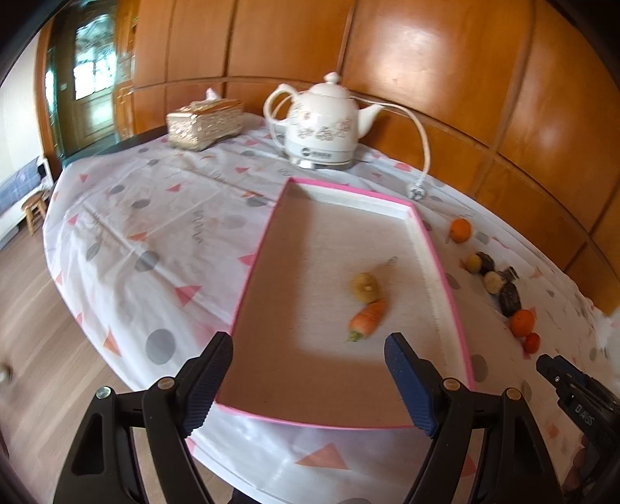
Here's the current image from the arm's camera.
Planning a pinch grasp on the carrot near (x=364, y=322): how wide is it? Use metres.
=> 0.020 m
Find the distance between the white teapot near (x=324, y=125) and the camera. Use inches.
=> 14.5 in
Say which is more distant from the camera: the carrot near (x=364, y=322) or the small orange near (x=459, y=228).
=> The small orange
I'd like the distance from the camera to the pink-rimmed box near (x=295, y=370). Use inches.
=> 6.5 in
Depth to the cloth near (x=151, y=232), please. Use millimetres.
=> 246 mm
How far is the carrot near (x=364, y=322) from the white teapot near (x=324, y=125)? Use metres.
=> 0.353 m
